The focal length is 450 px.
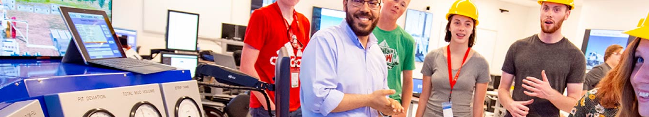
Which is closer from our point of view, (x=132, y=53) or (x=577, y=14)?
(x=132, y=53)

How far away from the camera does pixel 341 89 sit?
1835 mm

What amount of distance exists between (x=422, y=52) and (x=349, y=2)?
336 inches

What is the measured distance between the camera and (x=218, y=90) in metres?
4.79

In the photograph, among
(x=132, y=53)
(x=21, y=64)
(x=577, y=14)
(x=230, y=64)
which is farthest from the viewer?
(x=577, y=14)

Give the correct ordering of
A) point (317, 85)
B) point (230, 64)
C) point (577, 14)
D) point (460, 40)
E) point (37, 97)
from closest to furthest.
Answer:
point (37, 97) → point (317, 85) → point (460, 40) → point (230, 64) → point (577, 14)

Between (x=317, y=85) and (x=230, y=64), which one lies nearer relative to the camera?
(x=317, y=85)

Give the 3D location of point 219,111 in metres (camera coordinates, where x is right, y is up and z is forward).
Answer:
(-0.61, -0.32, 2.89)

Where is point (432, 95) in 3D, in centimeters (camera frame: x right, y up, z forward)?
(70, -24, 282)

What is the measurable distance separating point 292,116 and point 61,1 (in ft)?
3.27

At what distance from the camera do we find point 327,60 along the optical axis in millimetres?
1800

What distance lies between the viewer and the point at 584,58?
2.28m

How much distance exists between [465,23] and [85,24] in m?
2.04

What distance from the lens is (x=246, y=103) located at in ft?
8.79

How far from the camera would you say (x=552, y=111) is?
2.30 m

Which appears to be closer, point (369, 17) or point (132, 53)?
point (369, 17)

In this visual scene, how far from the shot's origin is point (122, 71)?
127 centimetres

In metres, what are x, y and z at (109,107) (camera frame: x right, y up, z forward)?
(-0.44, -0.10, 1.05)

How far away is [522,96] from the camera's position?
7.71 feet

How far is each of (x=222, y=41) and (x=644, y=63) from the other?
18.4 ft

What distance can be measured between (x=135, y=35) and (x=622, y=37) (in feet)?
27.4

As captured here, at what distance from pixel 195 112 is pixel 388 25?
1.44m

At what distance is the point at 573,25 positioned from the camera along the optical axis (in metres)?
10.8
